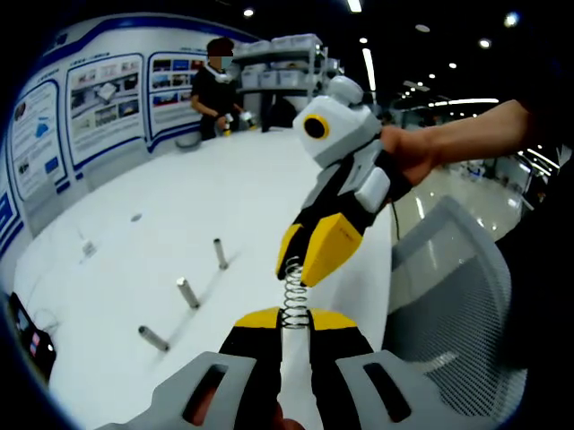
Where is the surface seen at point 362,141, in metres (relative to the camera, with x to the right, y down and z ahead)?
(0.065, -0.071, 0.152)

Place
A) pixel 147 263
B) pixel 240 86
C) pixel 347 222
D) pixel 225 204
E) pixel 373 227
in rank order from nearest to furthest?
1. pixel 347 222
2. pixel 147 263
3. pixel 373 227
4. pixel 225 204
5. pixel 240 86

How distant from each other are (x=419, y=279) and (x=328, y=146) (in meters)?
0.26

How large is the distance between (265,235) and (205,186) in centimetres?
30.6

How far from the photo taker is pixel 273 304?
0.24 m

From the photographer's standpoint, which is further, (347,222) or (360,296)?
(360,296)

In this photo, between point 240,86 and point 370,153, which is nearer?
point 370,153

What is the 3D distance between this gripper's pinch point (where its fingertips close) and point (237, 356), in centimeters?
6.4

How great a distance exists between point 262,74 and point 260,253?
2.70 metres

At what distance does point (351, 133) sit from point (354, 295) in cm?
22.4

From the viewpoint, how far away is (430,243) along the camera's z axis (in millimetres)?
263

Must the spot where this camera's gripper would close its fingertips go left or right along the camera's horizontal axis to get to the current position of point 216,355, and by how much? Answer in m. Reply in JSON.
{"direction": "left", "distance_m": 0.031}

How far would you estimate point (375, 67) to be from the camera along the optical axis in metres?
4.02

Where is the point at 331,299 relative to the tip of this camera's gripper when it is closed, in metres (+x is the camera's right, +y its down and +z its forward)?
(0.056, 0.057, 0.138)

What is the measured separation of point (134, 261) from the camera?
10.83 inches

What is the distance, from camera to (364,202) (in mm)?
126

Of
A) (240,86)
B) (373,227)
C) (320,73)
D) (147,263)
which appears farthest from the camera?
(240,86)

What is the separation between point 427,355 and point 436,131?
284 millimetres

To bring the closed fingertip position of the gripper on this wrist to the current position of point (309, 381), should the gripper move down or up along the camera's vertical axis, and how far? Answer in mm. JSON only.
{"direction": "down", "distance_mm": 123}

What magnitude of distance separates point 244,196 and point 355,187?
1.338ft

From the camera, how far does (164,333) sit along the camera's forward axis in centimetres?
18.1

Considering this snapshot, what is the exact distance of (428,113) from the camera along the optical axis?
407.4 centimetres

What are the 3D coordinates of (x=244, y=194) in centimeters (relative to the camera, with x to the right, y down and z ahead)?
(-12.4, -6.8, 50.4)

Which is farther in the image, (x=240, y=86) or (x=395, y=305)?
(x=240, y=86)

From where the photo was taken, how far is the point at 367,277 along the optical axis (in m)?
0.29

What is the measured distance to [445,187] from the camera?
9.656ft

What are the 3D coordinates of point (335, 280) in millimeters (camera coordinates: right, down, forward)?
(72, 96, 283)
